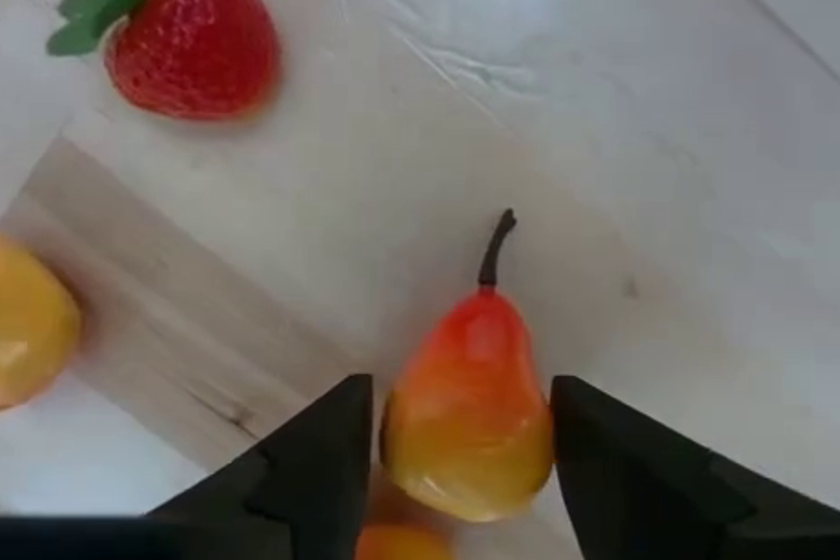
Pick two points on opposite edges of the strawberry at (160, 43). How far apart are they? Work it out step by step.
Actual span ≈ 3.4 cm
Endpoints: (48, 43), (277, 43)
Apparent span = 277 - 48 = 229 px
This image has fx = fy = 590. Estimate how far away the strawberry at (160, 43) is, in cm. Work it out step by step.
Distance from the camera = focal length × actual span / apparent span = 590 × 3.4 / 229 = 8.8 cm
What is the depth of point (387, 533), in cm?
11.1
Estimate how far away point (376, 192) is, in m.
0.109
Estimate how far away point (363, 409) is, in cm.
9.2
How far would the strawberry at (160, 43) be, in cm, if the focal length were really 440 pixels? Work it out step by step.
Distance from the camera = focal length × actual span / apparent span = 440 × 3.4 / 229 = 6.5 cm
